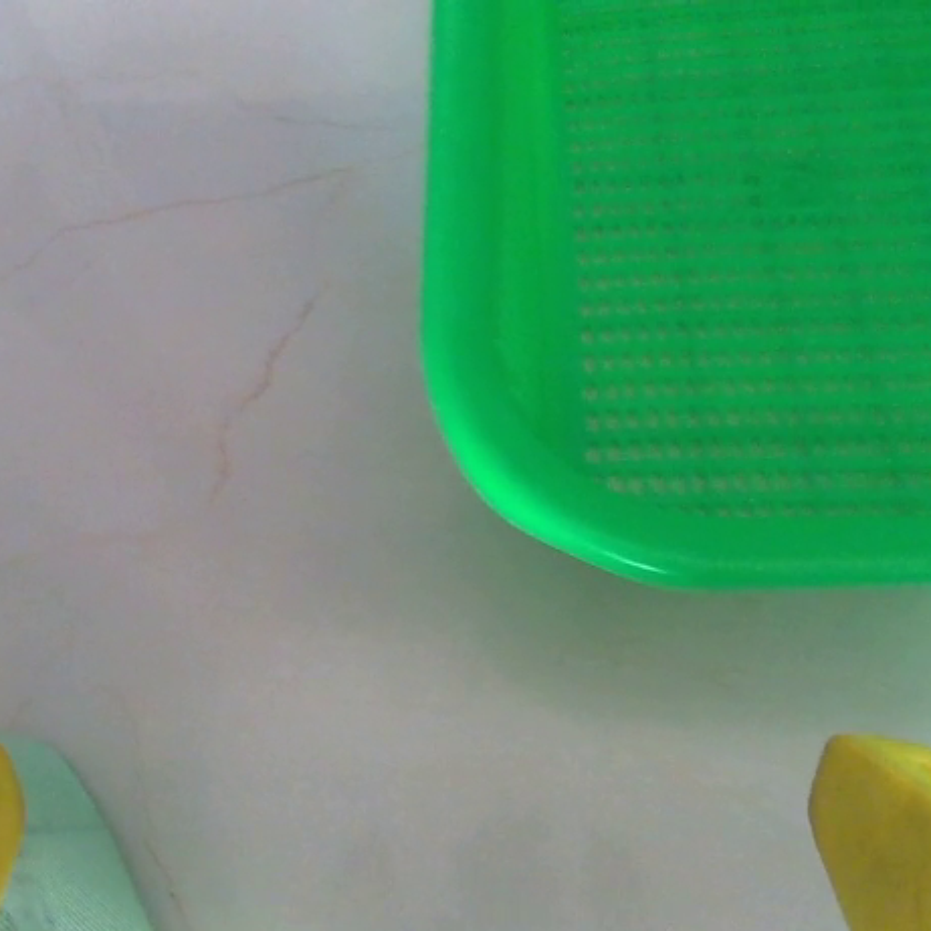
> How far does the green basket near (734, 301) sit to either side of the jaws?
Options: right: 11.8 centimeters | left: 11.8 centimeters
right: 11.8 centimeters
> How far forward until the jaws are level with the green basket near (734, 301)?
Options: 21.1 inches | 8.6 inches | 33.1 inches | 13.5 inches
8.6 inches
